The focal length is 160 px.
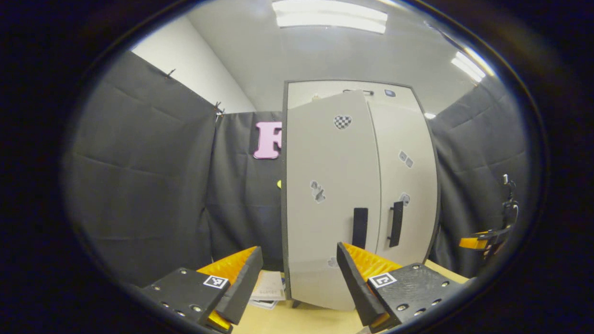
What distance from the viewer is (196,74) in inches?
40.22

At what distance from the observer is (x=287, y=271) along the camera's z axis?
0.365m

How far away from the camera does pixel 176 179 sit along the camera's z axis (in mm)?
671

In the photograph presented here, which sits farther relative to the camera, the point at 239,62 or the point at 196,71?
the point at 239,62

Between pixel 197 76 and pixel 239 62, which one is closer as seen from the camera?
pixel 197 76

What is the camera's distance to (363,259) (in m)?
0.095

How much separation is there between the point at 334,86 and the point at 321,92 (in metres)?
0.066

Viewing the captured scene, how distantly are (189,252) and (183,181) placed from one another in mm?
491

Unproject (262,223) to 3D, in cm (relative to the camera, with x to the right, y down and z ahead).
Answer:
(-21.5, 40.0, 87.0)

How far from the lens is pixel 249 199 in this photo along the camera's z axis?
910 millimetres

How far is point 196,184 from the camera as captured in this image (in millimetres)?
810

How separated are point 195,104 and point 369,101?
1114 millimetres

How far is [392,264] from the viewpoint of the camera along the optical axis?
0.075 m

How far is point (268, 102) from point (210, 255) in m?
2.708

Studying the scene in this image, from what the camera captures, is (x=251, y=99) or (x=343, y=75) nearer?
(x=343, y=75)

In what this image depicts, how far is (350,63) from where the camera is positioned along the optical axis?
157.5 centimetres

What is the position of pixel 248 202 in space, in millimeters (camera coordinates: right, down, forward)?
(-303, 255, 902)

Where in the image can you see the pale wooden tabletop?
[295, 325]

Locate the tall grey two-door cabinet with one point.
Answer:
(359,196)
